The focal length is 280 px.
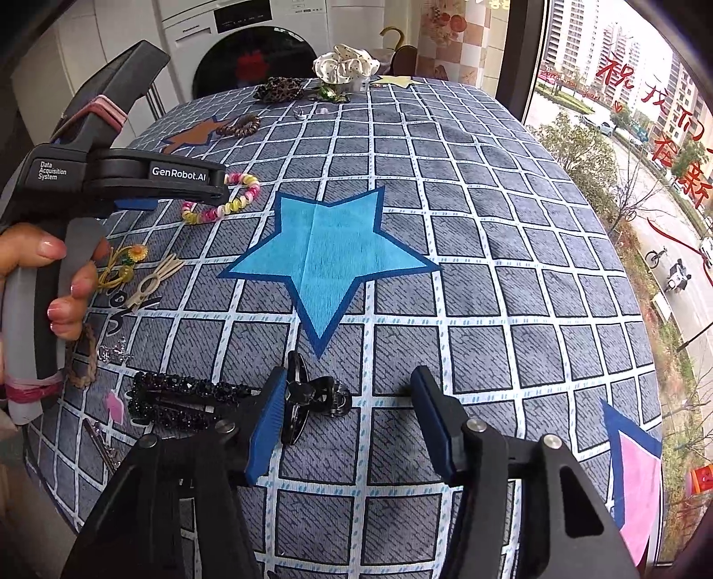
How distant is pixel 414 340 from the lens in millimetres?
137

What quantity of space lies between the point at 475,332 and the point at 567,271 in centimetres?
10.4

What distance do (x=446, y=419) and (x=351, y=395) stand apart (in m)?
0.053

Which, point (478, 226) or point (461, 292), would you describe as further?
point (478, 226)

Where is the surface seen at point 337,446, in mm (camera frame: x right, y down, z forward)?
(-5, 64, 112)

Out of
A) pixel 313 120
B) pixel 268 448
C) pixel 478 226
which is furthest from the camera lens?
pixel 313 120

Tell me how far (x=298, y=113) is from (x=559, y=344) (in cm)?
38.1

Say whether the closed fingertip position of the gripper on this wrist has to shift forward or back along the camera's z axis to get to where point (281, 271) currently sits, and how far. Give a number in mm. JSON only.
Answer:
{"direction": "forward", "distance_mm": 34}

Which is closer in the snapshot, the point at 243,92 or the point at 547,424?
the point at 547,424

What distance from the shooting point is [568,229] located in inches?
7.04

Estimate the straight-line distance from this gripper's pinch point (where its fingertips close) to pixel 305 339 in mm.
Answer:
31

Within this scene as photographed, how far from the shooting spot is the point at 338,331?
14.1cm

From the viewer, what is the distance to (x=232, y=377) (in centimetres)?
13.0

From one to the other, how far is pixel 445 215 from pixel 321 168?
0.113 meters

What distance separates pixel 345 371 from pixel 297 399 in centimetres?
2.8

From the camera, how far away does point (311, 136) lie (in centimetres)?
25.7

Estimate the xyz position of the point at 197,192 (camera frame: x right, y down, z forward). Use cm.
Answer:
(-9.2, -6.8, 13.8)

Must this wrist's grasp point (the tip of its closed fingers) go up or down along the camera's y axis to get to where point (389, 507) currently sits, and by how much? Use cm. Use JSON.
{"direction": "down", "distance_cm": 5.3}

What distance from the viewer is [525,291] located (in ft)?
0.490

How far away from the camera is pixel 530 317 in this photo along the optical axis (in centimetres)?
13.8

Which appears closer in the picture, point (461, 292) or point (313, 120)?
point (461, 292)

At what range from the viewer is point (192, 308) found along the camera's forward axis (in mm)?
152

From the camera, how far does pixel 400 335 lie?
13.9 centimetres

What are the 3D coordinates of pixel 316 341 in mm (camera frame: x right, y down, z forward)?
(-16, 19, 138)

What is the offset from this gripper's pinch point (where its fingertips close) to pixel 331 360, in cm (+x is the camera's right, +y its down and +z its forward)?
(-1.0, -0.9, 0.3)

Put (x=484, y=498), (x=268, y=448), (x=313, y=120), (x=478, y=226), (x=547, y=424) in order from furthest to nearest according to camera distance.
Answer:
1. (x=313, y=120)
2. (x=478, y=226)
3. (x=547, y=424)
4. (x=268, y=448)
5. (x=484, y=498)

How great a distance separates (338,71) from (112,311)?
408 mm
